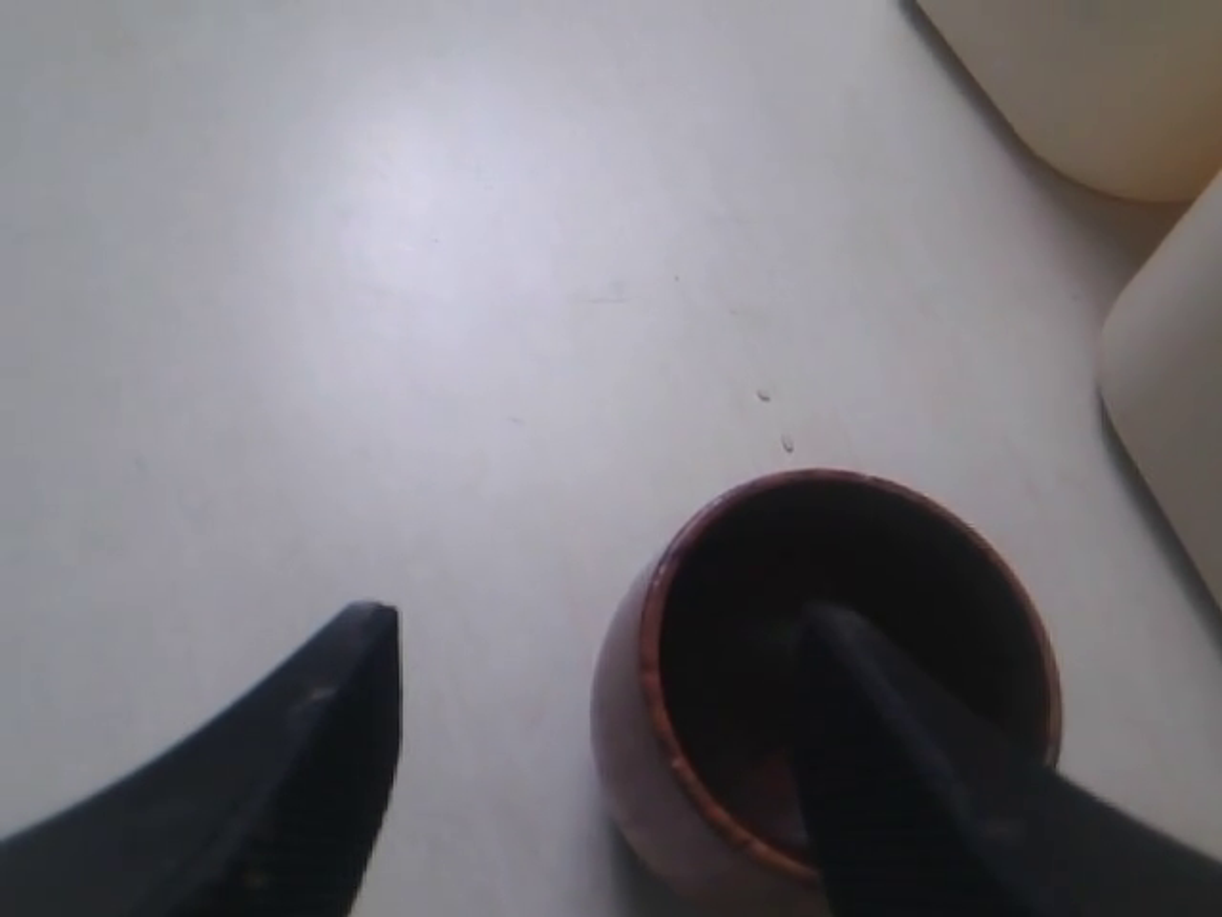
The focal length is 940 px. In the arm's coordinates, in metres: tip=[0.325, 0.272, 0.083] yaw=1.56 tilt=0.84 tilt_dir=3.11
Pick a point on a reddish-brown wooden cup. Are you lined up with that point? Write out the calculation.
Reddish-brown wooden cup: at (690, 707)
Spot straight below the gripper: (586, 740)
Gap right in the image ≈ 0.023 m
Gap up in the image ≈ 0.011 m
Image right, in the arm's axes = (cos(yaw), sin(yaw)) = (cos(1.56), sin(1.56)) = (0.011, 1.000)
Image up, in the arm's axes = (-sin(yaw), cos(yaw)) = (-1.000, 0.011)
Move = gap right · image right + gap up · image up = 0.023 · (0.011, 1.000) + 0.011 · (-1.000, 0.011) = (-0.011, 0.023) m
New position = tip + move = (0.325, 0.272) + (-0.011, 0.023) = (0.314, 0.295) m
Length of the move = √((-0.011)² + 0.023²) = 0.025 m
Lined up (within 0.02 m)? 0.025 ≥ 0.02, so no
